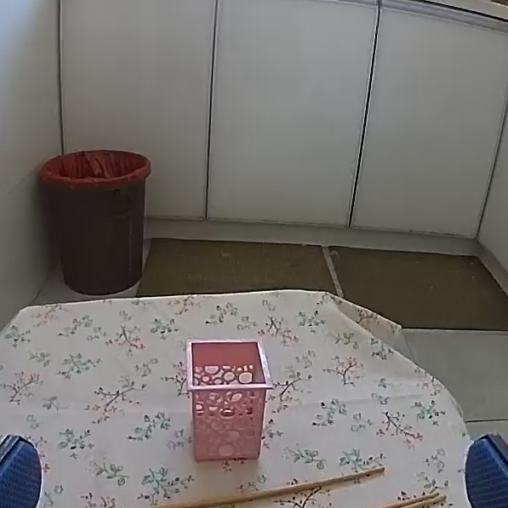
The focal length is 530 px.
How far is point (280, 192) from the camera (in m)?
1.415
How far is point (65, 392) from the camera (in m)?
0.583
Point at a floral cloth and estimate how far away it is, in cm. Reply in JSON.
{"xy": [53, 396], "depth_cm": 57.7}
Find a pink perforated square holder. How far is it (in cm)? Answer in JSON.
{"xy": [227, 398], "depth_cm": 47.5}
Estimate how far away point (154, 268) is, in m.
1.362
